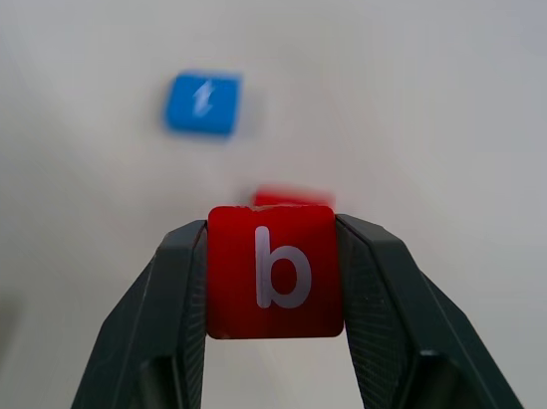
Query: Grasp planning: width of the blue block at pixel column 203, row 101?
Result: About 3.2 cm
